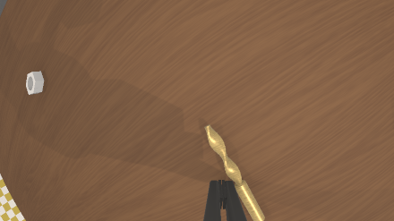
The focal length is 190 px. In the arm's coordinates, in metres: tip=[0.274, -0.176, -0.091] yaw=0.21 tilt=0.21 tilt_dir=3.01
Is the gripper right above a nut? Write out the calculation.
Nut: pixel (37, 82)
Spot straight below the gripper: (222, 180)
Error right in the image ≈ -0.211 m
Error up in the image ≈ 0.088 m
Image right, in the arm's axes = (cos(yaw), sin(yaw)) = (cos(0.21), sin(0.21)) = (0.978, 0.208)
Image up, in the arm's axes = (-sin(yaw), cos(yaw)) = (-0.208, 0.978)
Move = error right × image right + error up × image up = -0.211 × (0.978, 0.208) + 0.088 × (-0.208, 0.978) = (-0.225, 0.042) m
Target = tip + move = (0.274, -0.176) + (-0.225, 0.042) = (0.049, -0.134) m
Distance to move = √((-0.225)² + 0.042²) = 0.229 m
Lined up (within 0.02 m)? 0.229 ≥ 0.02, so no
